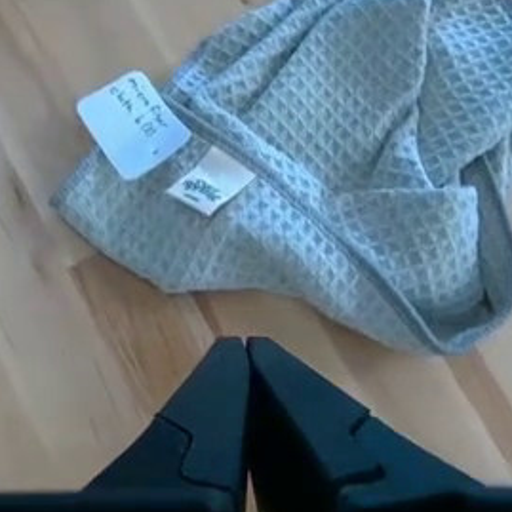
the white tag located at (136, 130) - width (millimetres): 35
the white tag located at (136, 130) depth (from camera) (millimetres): 276
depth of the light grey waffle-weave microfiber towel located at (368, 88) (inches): 11.5
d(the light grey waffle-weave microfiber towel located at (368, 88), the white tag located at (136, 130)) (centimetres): 11.2
